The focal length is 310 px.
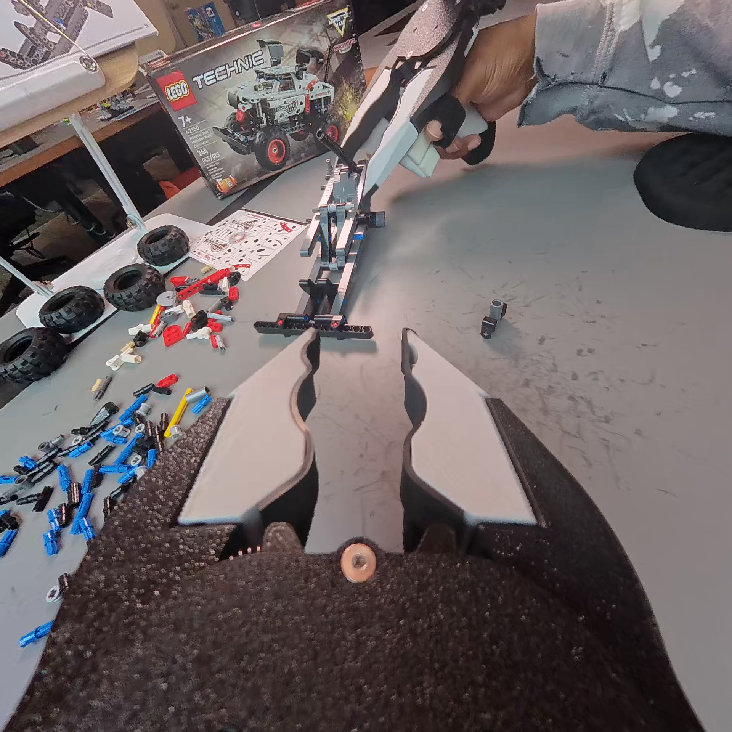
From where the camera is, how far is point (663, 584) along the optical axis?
0.126 meters

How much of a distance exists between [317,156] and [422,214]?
0.258 m

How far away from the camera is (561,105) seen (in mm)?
289

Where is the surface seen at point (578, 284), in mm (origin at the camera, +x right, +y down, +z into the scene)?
(156, -60, 226)

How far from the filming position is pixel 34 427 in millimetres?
258

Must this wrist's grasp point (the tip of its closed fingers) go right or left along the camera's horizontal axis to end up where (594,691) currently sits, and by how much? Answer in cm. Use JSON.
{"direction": "right", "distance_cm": 2.9}

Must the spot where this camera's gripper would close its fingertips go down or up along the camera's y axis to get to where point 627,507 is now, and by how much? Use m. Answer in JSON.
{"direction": "down", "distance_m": 0.081}

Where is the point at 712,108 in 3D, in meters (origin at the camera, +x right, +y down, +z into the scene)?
(0.275, -0.204, 0.244)

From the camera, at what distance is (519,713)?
3.8cm

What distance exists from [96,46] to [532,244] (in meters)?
0.443

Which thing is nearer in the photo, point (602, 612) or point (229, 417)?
point (602, 612)

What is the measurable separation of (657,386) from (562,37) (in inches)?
11.41

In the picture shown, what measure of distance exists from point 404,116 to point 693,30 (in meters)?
0.211

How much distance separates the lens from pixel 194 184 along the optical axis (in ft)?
1.692

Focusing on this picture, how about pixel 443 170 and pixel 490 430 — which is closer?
pixel 490 430

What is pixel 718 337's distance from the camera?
18.1 cm

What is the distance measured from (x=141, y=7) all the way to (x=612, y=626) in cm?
217.8

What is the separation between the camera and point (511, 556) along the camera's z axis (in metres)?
0.057

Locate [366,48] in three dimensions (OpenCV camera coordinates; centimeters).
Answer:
(0.2, -70.4, 68.2)

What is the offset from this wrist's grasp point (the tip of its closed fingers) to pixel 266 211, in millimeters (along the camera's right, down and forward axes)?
(-130, -187, 248)

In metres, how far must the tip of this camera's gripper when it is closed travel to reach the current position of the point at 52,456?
0.262

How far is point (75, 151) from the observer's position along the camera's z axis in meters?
1.353

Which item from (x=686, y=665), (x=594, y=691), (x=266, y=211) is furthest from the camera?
(x=266, y=211)

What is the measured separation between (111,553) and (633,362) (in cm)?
24.5

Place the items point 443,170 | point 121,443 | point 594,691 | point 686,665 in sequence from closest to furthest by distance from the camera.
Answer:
1. point 594,691
2. point 686,665
3. point 121,443
4. point 443,170

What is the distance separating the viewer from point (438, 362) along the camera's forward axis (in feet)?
0.366

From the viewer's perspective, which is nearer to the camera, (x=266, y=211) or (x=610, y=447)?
(x=610, y=447)
